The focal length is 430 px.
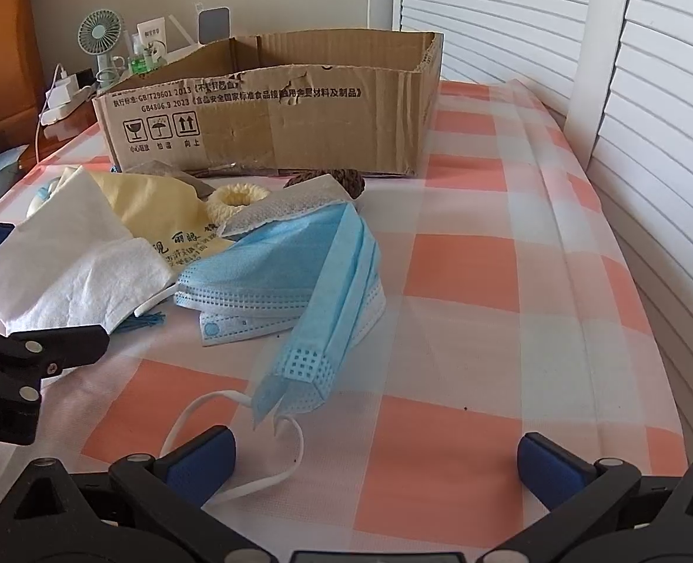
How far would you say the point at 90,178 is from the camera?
21.8cm

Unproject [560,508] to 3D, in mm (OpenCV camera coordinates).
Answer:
(38, 40, 63)

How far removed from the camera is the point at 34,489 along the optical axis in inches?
2.54

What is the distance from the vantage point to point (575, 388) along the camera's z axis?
0.159 metres

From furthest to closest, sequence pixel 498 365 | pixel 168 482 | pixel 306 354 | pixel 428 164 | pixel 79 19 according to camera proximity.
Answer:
pixel 79 19
pixel 428 164
pixel 498 365
pixel 306 354
pixel 168 482

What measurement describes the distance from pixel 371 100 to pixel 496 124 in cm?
17.8

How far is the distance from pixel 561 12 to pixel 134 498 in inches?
22.87

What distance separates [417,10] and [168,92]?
76.9cm

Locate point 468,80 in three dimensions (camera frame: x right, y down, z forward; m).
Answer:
(0.202, -0.354, 0.686)

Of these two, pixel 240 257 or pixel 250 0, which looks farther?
pixel 250 0

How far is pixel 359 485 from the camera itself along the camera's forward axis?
0.133m

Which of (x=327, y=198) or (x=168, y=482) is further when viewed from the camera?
(x=327, y=198)

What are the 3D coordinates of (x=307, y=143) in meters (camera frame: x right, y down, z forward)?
(-0.027, -0.094, 0.287)

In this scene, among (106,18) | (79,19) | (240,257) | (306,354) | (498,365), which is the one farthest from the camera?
(79,19)

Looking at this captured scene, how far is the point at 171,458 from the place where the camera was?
3.75 inches

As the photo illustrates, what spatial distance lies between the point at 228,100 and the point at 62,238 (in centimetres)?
14.2

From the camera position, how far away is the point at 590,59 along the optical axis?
341mm

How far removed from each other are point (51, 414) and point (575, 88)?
0.497 meters

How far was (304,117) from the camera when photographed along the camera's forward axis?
0.901 ft

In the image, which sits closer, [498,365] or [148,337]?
[498,365]

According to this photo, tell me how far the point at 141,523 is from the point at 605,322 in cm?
20.4

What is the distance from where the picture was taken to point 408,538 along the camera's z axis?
0.117 metres

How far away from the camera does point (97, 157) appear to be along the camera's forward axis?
38.9cm
